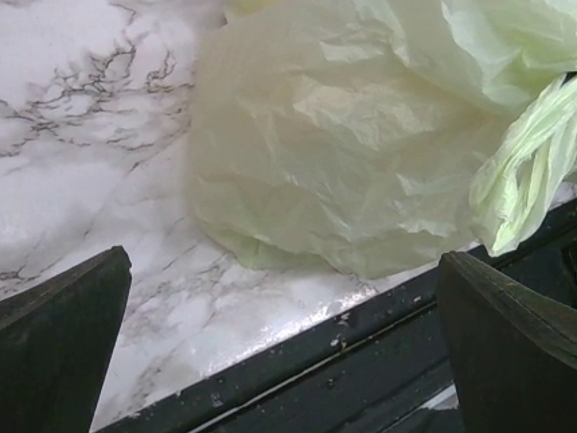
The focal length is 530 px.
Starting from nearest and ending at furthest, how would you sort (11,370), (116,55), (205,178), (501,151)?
(11,370)
(501,151)
(205,178)
(116,55)

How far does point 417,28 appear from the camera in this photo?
0.712 ft

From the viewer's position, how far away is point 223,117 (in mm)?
294

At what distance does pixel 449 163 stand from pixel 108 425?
24.5 centimetres

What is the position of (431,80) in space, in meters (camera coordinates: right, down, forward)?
(0.063, -0.060, 0.227)

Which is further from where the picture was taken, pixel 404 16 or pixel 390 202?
pixel 390 202

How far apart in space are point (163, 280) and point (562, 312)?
10.97 inches

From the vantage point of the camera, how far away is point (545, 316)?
95 mm

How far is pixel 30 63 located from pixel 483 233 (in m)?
0.29

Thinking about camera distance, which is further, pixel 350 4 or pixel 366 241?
pixel 366 241

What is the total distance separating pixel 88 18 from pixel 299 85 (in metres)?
0.18

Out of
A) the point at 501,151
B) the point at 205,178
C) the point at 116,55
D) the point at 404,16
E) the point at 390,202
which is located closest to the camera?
the point at 501,151

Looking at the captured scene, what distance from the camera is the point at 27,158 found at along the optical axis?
12.59 inches

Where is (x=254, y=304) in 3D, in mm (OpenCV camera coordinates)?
(-23, 60, 365)

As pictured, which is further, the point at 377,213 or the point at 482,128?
the point at 377,213

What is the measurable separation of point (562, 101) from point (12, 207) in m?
0.29

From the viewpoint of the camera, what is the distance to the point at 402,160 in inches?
10.32

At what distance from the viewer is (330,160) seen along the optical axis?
0.27 m

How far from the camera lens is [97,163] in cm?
33.7

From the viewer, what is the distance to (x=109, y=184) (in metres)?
0.34

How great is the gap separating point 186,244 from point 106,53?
0.454ft

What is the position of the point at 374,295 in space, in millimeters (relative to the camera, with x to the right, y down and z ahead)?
(67, 61, 409)

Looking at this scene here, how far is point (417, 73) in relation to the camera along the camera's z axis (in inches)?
9.02
